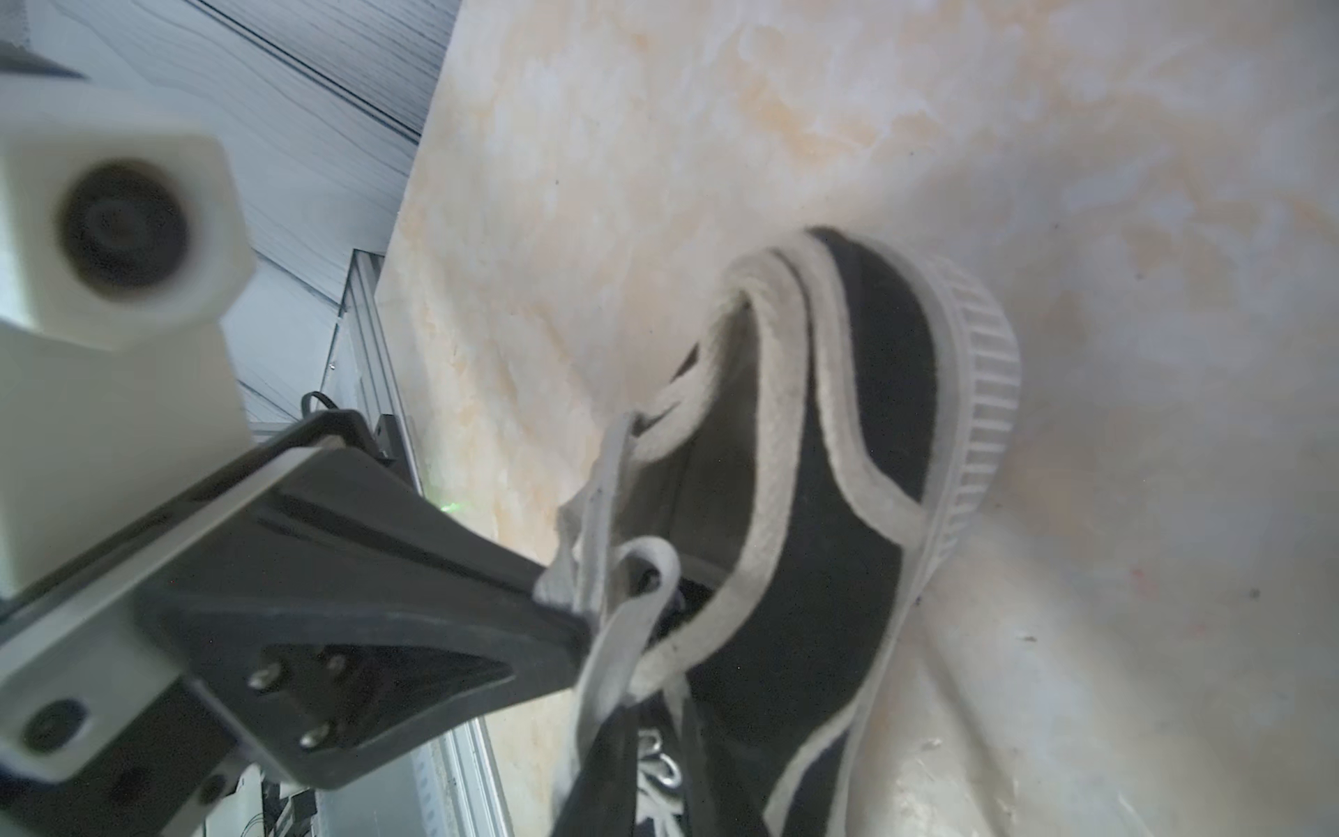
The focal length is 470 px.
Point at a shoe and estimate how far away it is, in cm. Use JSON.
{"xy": [760, 527], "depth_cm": 8.1}
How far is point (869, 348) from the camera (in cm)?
7.9
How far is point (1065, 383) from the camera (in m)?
0.111
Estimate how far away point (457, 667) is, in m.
0.105
